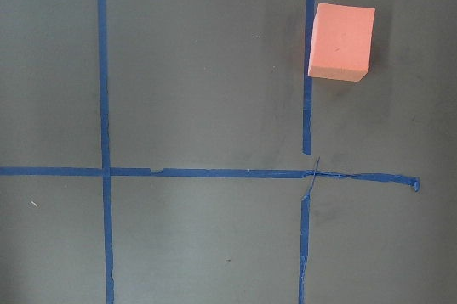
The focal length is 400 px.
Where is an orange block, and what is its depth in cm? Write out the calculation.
Pixel: (341, 41)
Endpoints: (312, 39), (370, 45)
Size in the image = √((370 - 312)² + (45 - 39)²) = 58 px
Actual size ≈ 6.0 cm
Depth = focal length × actual size / size in the image = 400 × 6.0 / 58 = 41.4 cm
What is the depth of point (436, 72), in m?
0.46
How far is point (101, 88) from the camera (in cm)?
47.4
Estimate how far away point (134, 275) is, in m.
0.50
